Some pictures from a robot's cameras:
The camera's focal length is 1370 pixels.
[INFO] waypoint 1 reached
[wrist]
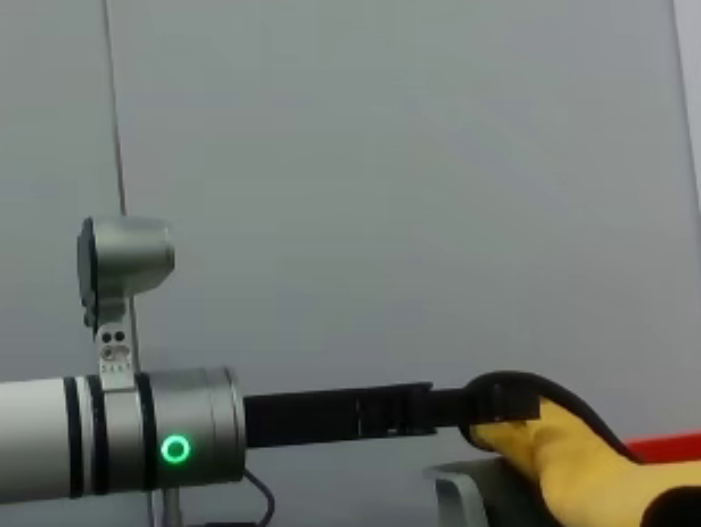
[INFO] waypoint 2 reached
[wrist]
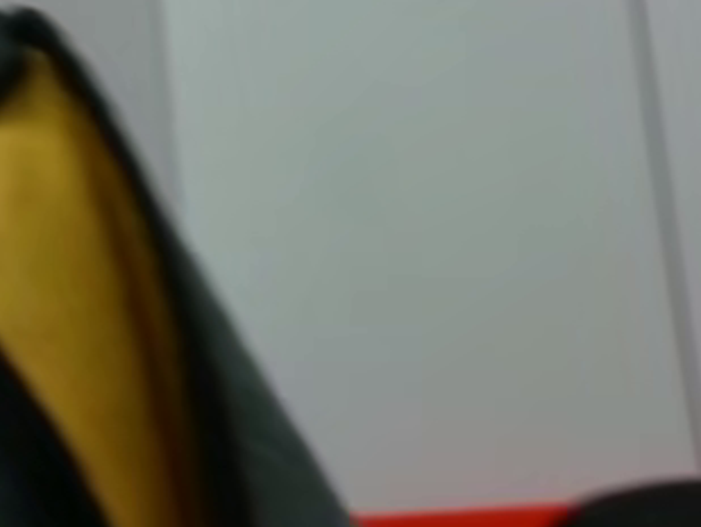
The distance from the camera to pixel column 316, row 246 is 80.9 cm.
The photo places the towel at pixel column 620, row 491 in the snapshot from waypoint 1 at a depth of 54.5 cm.
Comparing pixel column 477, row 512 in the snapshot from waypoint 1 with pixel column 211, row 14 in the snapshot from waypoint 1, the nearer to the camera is pixel column 477, row 512 in the snapshot from waypoint 1.
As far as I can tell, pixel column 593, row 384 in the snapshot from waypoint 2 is 65.1 cm from the camera.
